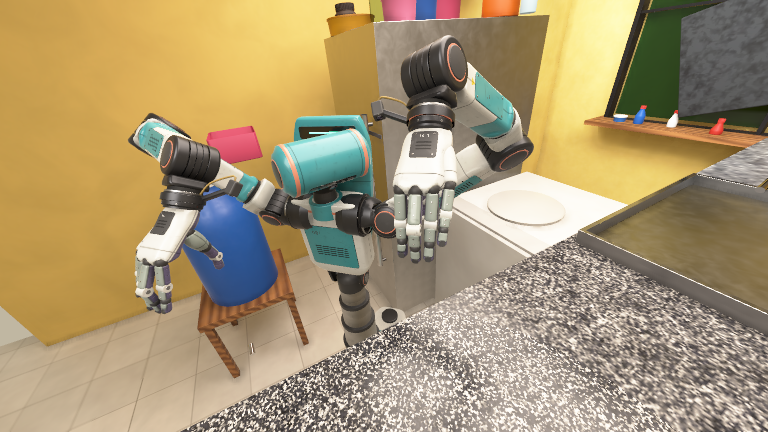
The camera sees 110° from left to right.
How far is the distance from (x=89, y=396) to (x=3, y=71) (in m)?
1.81

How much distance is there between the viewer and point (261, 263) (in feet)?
4.87

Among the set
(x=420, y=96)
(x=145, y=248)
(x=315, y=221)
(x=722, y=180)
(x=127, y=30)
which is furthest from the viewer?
(x=127, y=30)

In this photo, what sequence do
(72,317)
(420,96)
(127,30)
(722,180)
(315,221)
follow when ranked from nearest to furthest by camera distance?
(420,96) → (315,221) → (722,180) → (127,30) → (72,317)

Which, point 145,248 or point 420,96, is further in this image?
point 145,248

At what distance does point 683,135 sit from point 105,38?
3899mm

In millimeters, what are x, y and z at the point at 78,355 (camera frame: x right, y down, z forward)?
(-2083, 951, 1843)

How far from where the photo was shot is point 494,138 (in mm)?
534

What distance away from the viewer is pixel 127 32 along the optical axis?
1479 millimetres

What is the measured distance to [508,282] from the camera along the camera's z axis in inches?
34.76

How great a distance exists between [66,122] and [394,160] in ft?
6.08

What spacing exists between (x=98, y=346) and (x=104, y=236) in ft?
2.60

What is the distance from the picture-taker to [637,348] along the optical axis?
26.11 inches

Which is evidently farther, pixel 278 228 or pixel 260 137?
pixel 278 228

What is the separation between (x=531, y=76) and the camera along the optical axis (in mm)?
1555

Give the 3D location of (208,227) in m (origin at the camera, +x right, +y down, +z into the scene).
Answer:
(-0.808, 0.053, 1.244)

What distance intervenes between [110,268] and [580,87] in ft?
14.90

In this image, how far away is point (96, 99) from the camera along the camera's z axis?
1531mm

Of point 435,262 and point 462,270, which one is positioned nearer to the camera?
point 462,270

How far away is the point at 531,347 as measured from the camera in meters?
0.69

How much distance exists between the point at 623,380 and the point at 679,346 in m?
0.20

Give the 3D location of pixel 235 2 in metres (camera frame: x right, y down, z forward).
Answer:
(-0.893, -1.285, 1.626)

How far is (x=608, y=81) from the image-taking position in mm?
2699
